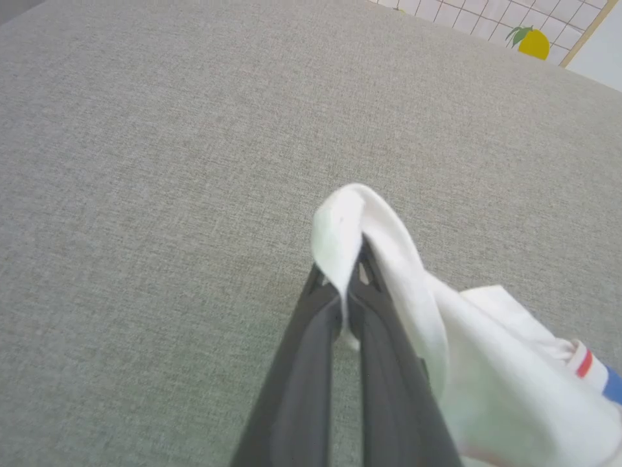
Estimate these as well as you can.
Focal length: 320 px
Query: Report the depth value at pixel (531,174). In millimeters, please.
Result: The depth is 202 millimeters.
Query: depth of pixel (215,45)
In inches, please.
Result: The camera is 9.0 inches from pixel (215,45).
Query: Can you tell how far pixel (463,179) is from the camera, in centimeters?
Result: That's 19.0 centimeters.
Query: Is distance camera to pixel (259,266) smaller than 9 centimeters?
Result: no
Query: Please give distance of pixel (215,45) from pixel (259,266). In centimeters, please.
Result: Roughly 17.6 centimeters in a straight line.
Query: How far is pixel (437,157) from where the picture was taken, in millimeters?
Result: About 196 millimeters.
